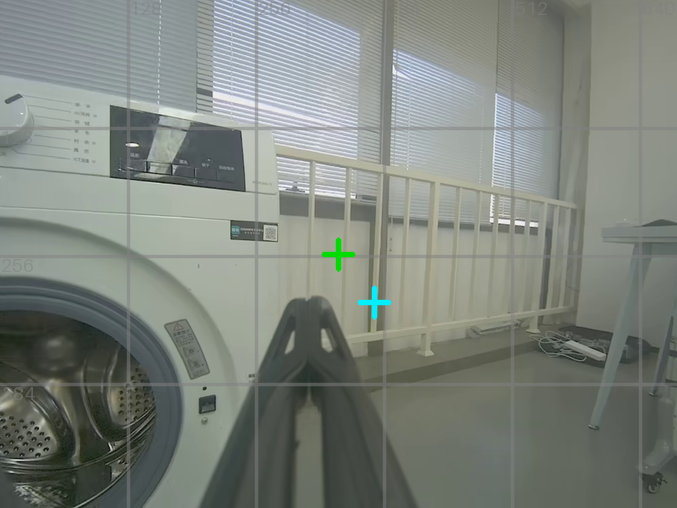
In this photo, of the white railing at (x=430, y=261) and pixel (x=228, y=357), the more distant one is the white railing at (x=430, y=261).
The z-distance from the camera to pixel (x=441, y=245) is 1.73 m.
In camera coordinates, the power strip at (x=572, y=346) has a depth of 1.87 m.
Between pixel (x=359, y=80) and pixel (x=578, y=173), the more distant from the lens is pixel (x=578, y=173).
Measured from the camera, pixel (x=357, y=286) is 1.59 m away.
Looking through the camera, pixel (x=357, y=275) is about 1.58 m away.
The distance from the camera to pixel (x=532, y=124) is 2.54 m.
